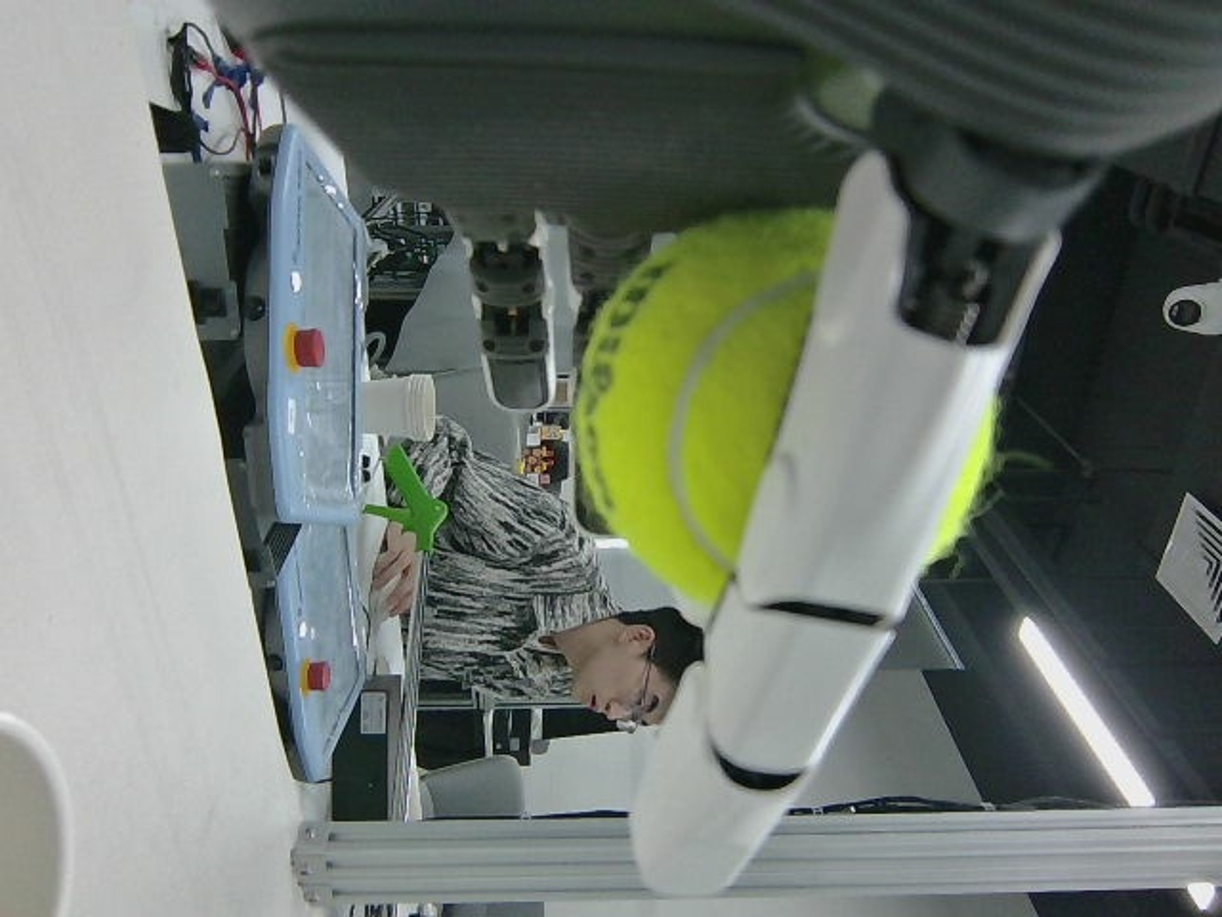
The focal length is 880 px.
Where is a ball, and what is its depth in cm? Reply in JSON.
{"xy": [694, 352], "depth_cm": 10.0}
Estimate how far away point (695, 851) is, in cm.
12.2
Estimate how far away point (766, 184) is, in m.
0.097
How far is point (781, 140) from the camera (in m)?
0.090
